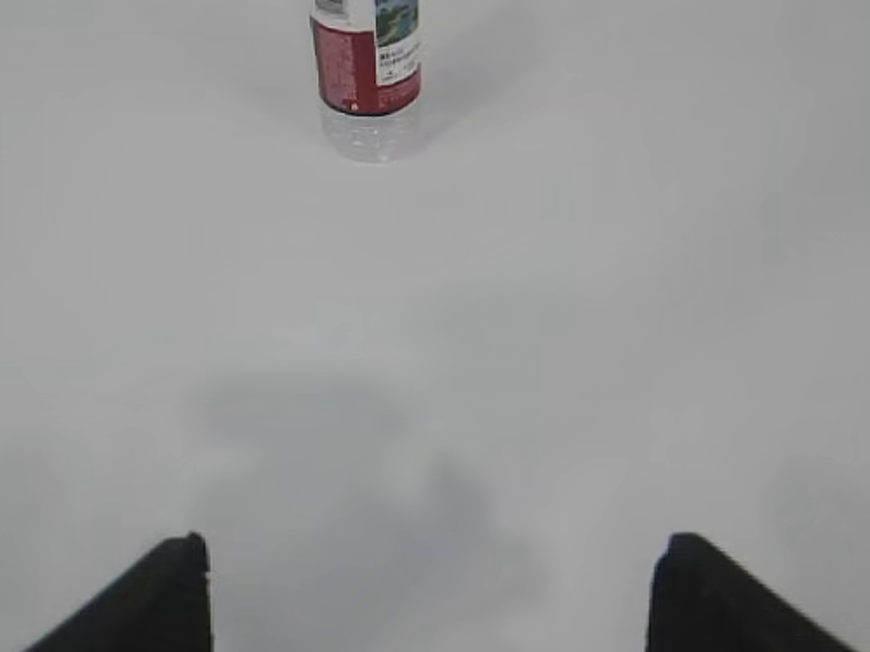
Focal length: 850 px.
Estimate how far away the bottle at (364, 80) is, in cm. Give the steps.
True size ≈ 5.9 cm
Edge pixels: (319, 80), (420, 80)
Size in pixels = 420 − 319 = 101 px
Distance = focal length × true size / size in pixels = 850 × 5.9 / 101 = 49.7 cm
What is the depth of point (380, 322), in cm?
45.1
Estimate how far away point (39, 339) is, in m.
0.44
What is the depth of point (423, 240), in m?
0.49
